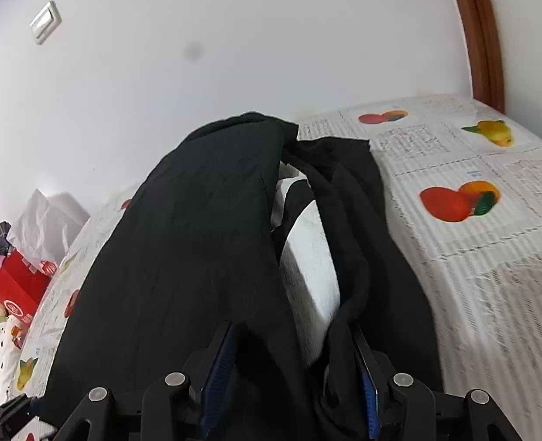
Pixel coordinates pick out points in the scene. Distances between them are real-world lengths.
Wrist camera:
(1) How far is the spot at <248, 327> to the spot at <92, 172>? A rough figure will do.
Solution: 64 cm
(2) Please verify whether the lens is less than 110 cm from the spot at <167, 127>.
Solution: yes
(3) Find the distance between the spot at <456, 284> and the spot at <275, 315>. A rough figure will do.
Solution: 12 cm
